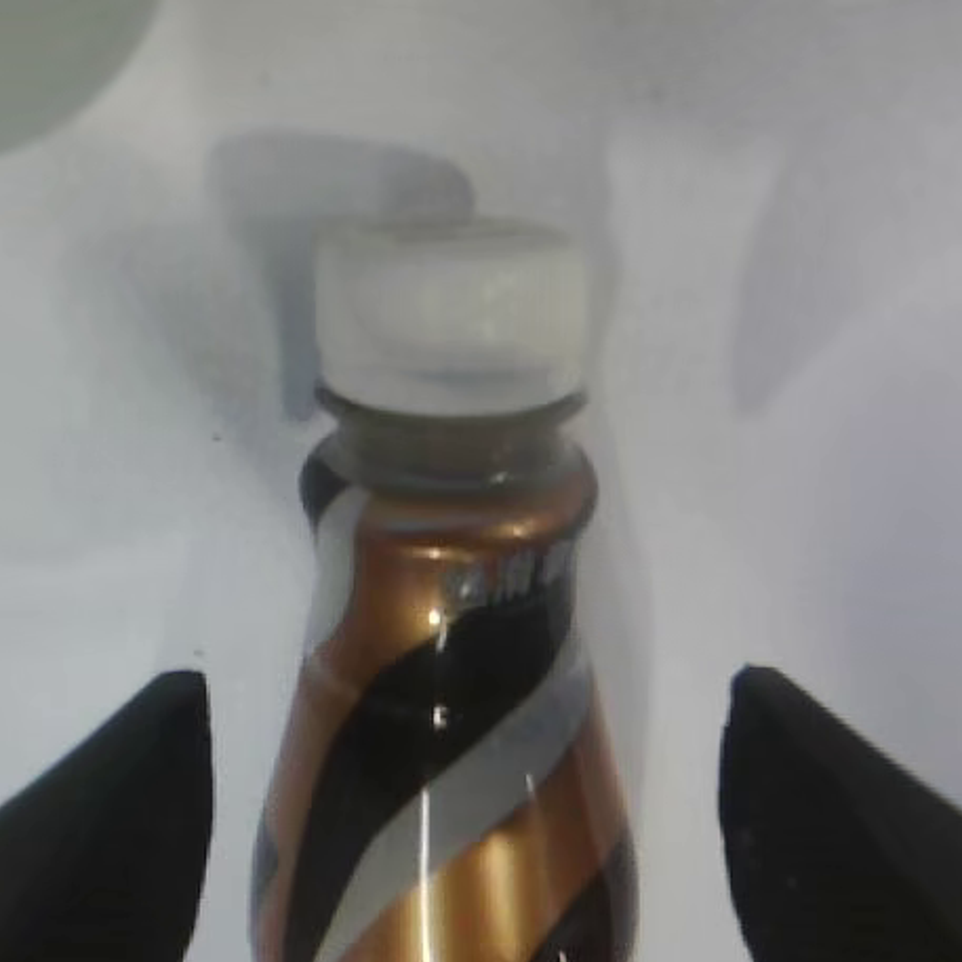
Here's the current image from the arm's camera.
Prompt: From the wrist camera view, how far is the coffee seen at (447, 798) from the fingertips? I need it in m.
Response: 0.006 m

